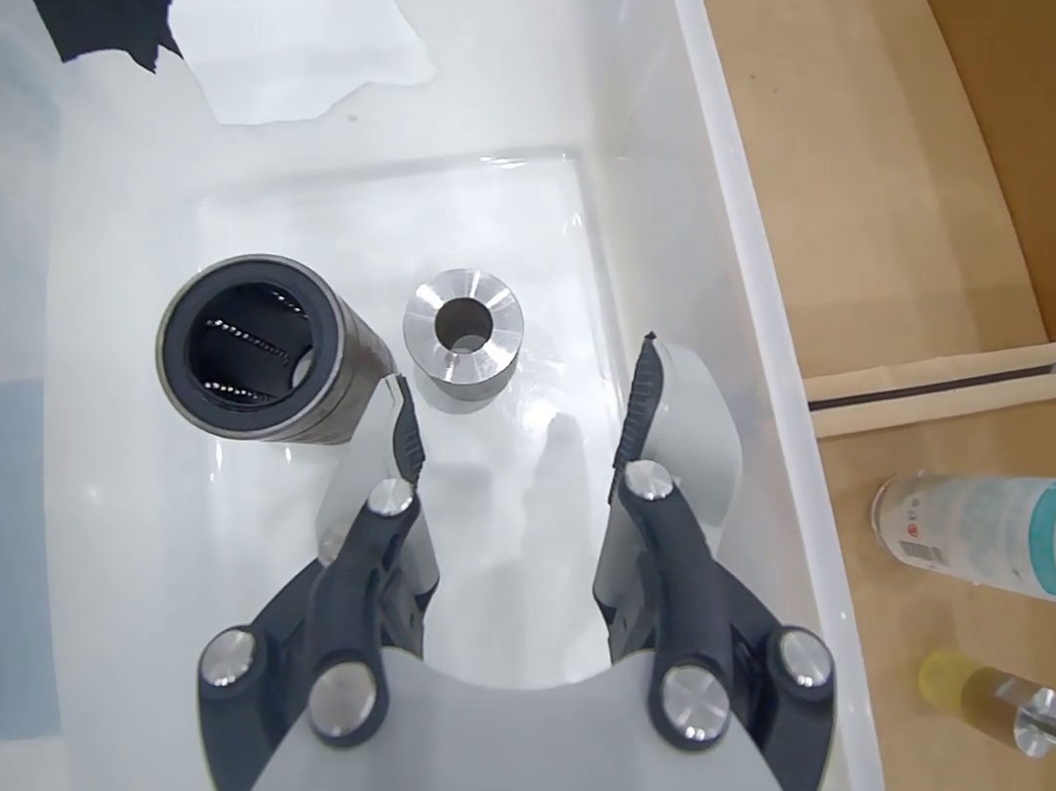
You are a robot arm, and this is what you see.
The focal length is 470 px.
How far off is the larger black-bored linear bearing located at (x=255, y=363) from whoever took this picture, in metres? It's about 0.149 metres away.
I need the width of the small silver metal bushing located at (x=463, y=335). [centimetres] Around 4.1 centimetres, I'd say.
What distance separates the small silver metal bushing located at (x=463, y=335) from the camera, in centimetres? 16.2 centimetres from the camera.
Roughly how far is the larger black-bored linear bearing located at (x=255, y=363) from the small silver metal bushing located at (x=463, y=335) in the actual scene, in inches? Somewhere around 2.6 inches.
